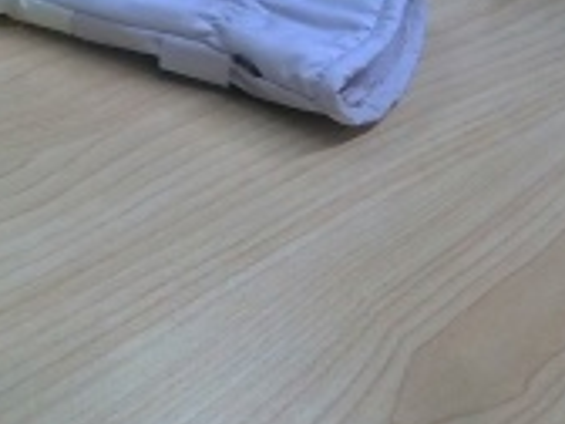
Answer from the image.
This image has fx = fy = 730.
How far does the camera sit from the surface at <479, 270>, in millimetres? 206 millimetres from the camera.
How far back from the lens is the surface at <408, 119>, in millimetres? Estimated at 266 millimetres.
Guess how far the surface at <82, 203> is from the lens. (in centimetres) 20.4 centimetres.
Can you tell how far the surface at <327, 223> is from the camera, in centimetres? Around 21.2 centimetres.
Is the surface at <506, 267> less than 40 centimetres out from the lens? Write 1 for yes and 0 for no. 1
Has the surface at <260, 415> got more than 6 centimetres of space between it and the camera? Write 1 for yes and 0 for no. 1
